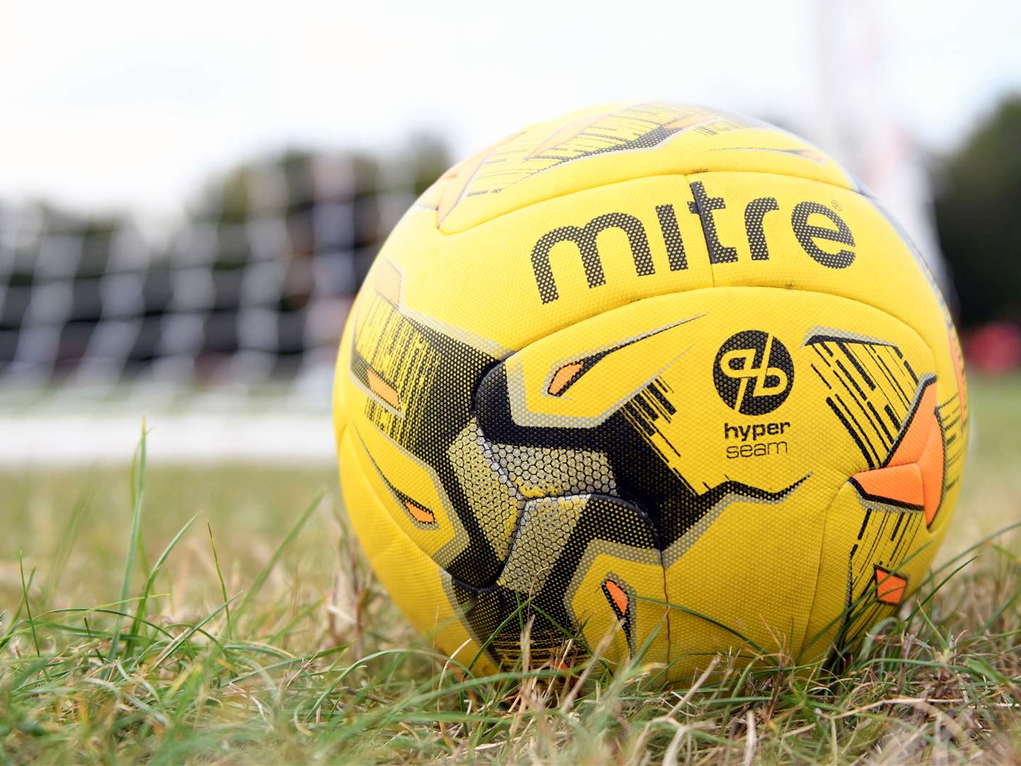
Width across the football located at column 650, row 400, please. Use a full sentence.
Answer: From the image, the width of the football located at column 650, row 400 is estimated at 21.9 centimeters.
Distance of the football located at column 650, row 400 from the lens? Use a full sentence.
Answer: The camera sees the football located at column 650, row 400 at a depth of 46.2 centimeters.
